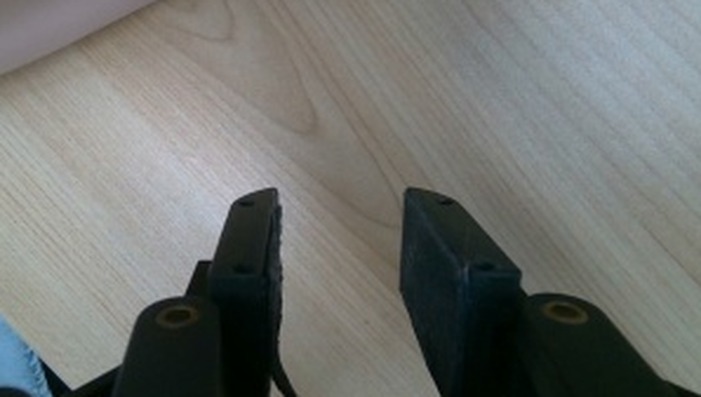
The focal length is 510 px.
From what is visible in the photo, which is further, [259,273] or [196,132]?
[196,132]

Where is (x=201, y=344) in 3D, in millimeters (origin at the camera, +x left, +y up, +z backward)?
(19, -18, -63)

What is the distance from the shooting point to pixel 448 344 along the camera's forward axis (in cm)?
7.9

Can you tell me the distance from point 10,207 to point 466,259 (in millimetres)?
144

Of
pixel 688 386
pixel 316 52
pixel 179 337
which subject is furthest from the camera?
pixel 688 386

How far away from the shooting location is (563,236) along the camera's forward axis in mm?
157

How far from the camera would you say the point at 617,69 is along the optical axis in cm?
14.9

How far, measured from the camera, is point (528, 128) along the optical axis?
0.496 feet

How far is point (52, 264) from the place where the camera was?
15.4 centimetres

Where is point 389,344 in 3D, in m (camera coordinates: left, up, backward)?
(-0.012, -0.045, -0.161)

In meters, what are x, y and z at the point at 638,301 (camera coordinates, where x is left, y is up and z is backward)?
(-0.085, -0.031, -0.161)

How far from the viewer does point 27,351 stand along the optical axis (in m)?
0.237

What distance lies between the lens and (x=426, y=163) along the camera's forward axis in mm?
152

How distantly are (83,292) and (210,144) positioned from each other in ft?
0.209

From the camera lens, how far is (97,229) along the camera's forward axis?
15.2 cm

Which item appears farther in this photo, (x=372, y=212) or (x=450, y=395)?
(x=372, y=212)

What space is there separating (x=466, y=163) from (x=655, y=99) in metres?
0.054

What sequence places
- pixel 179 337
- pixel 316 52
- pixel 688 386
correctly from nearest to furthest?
1. pixel 179 337
2. pixel 316 52
3. pixel 688 386

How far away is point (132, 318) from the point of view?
0.518ft

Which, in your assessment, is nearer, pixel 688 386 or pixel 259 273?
pixel 259 273

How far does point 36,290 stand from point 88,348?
25 mm
